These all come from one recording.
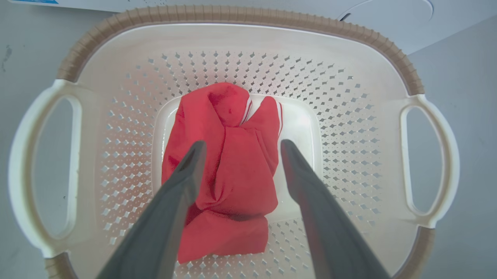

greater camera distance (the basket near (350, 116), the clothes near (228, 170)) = basket
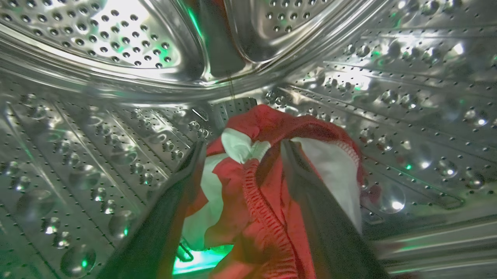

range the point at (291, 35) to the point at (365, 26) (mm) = 91
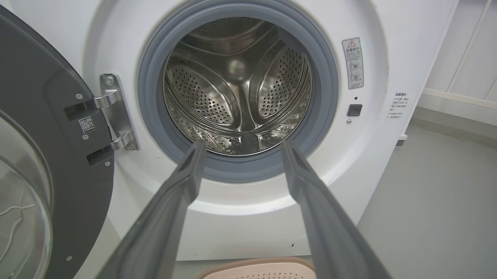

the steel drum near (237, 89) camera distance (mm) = 697
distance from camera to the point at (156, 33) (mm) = 269
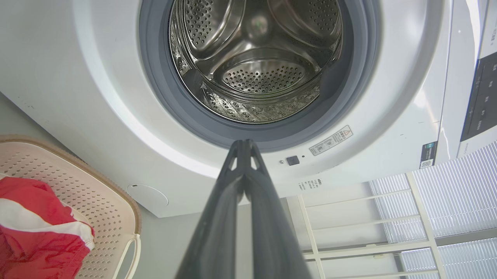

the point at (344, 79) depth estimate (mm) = 288
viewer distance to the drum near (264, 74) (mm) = 686
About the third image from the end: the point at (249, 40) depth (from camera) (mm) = 260
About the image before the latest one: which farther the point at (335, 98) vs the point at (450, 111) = point at (450, 111)
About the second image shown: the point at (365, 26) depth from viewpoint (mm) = 233
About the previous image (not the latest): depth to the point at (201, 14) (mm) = 257
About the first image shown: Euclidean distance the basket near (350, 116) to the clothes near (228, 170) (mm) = 163
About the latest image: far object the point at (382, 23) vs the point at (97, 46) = point at (97, 46)
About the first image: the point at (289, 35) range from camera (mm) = 169
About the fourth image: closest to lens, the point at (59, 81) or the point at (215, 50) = point at (59, 81)
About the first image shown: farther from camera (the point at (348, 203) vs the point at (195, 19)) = point at (348, 203)
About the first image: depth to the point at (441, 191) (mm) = 146
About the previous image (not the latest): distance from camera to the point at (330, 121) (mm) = 348
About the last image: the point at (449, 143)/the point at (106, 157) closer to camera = point at (449, 143)
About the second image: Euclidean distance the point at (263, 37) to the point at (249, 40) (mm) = 19
